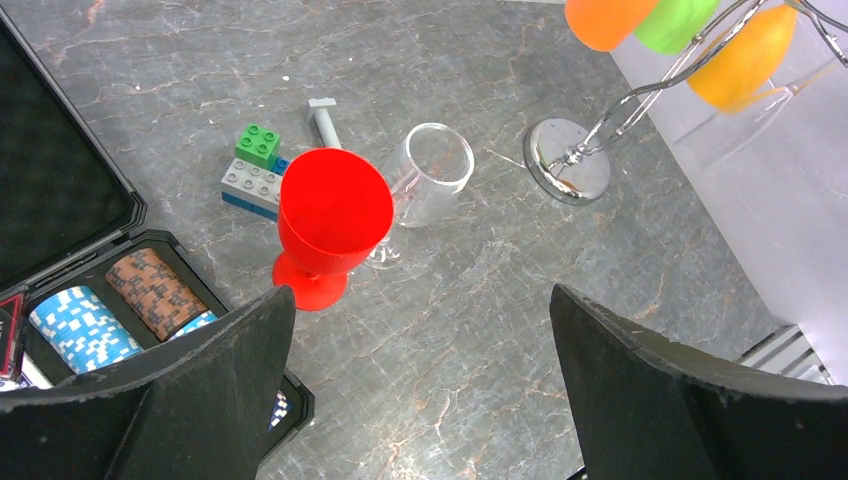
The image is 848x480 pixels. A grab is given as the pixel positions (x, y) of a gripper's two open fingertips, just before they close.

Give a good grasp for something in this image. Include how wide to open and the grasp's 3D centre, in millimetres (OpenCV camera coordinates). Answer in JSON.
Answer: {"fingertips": [[583, 123], [610, 131]], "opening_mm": 47, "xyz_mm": [237, -162, 612]}

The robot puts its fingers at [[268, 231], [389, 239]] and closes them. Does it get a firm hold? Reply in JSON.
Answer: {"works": true}

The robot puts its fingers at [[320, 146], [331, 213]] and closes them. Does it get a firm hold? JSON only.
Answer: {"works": true}

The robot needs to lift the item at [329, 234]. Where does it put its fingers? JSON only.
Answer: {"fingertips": [[270, 222], [371, 260]]}

